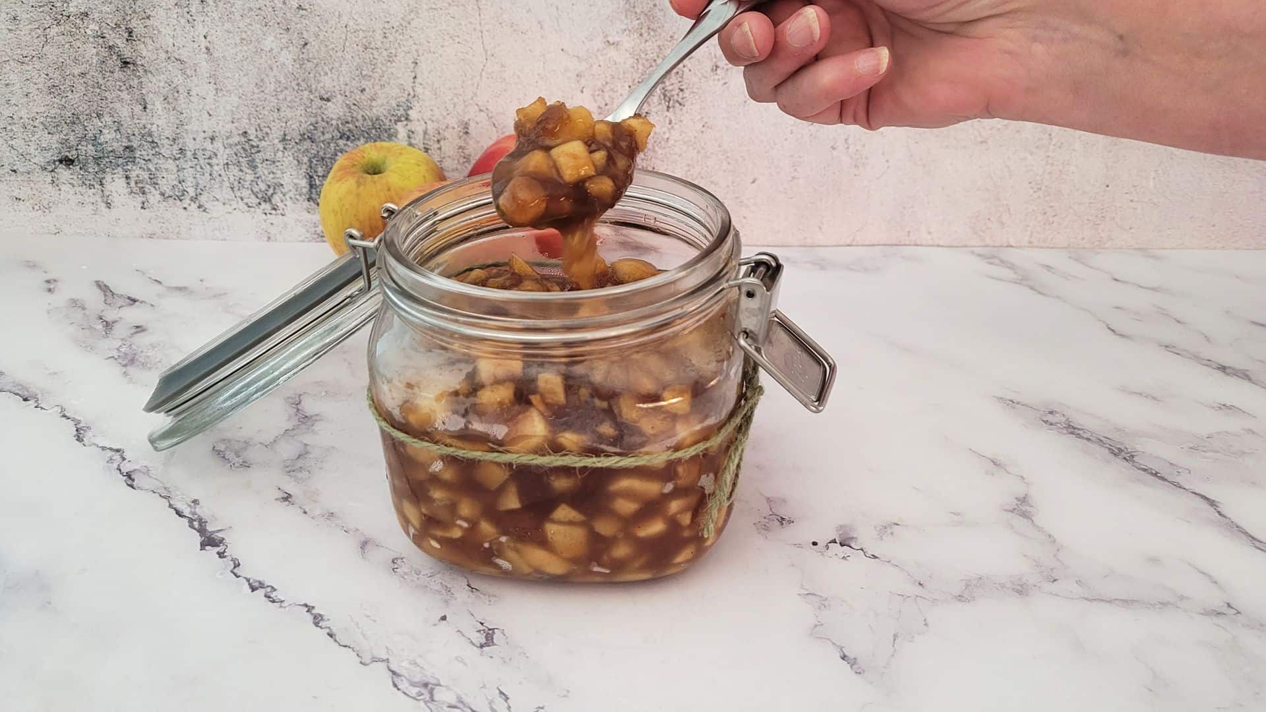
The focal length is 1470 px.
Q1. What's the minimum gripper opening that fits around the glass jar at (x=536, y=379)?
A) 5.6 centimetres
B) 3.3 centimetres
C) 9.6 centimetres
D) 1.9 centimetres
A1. C

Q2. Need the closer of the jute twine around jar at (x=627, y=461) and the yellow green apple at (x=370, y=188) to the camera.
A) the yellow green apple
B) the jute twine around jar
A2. B

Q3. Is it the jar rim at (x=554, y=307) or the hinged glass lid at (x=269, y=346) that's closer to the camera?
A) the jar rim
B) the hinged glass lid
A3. A

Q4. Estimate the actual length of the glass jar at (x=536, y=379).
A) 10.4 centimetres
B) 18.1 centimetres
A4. B

